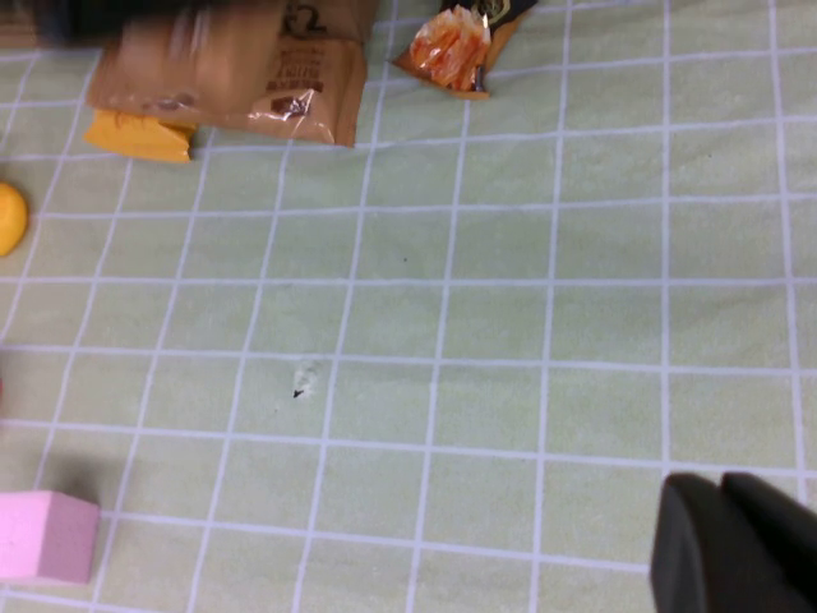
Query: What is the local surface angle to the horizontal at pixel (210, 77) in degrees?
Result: 25
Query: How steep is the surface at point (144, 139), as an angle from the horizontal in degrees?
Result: 54
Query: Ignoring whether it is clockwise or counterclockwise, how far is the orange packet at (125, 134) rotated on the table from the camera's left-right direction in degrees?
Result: 8
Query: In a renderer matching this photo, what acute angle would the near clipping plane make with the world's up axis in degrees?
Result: 62
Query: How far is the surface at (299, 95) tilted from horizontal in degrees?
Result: 15
